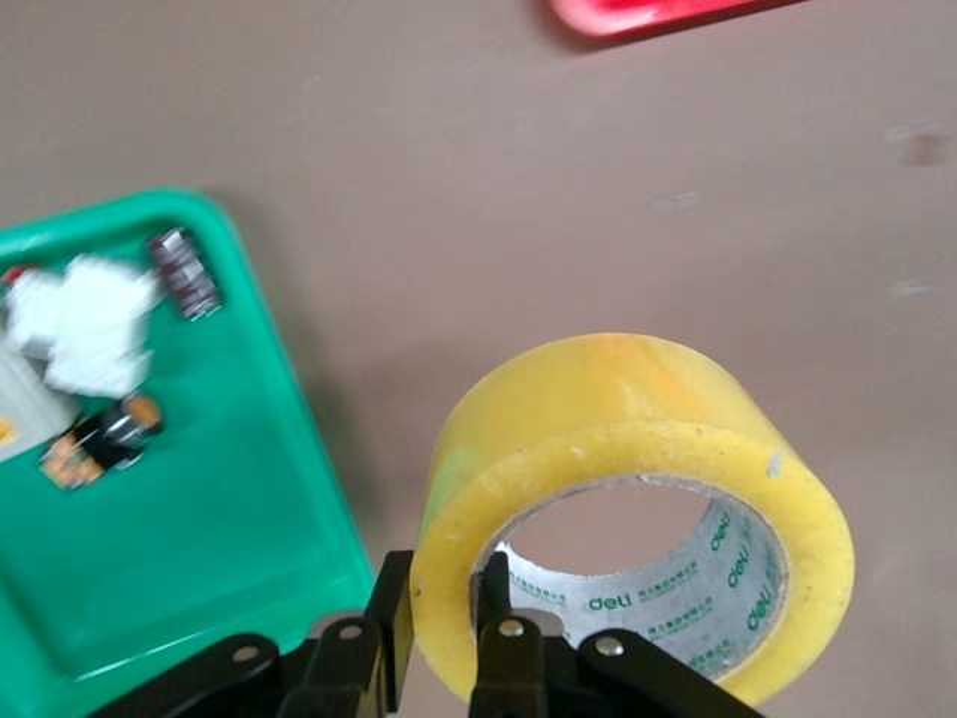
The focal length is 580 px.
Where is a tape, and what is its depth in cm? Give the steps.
Position in the image: (600, 410)
Opposite edges: (425, 513), (845, 522)
Apparent size = sqrt((845 - 425)**2 + (522 - 513)**2) = 420 px
True size ~ 9.4 cm
Distance from the camera = focal length * true size / apparent size = 580 * 9.4 / 420 = 13.0 cm
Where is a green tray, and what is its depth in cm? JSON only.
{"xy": [220, 537], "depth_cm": 42.3}
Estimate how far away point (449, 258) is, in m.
0.409
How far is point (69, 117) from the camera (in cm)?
34.0
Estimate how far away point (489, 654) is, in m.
0.109
